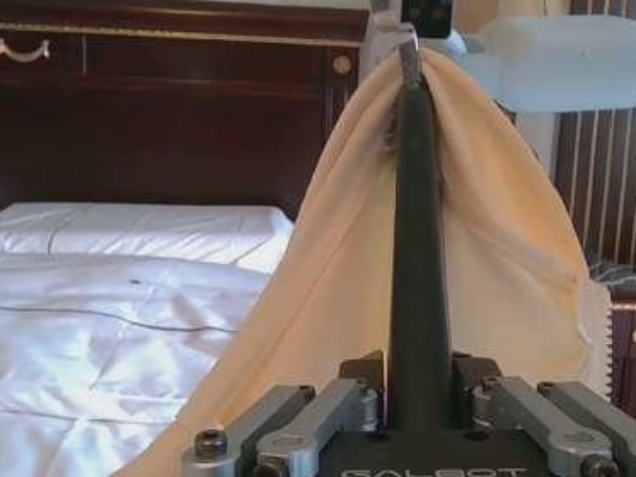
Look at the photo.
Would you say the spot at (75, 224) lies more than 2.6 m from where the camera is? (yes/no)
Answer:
No.
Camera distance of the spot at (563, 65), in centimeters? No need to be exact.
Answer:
About 55 cm.
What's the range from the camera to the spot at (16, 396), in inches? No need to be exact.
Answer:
About 31 in.
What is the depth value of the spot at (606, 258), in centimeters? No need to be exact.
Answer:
About 190 cm.
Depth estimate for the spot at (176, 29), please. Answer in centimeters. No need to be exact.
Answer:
About 173 cm.
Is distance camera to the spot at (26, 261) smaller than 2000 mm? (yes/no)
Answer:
Yes.
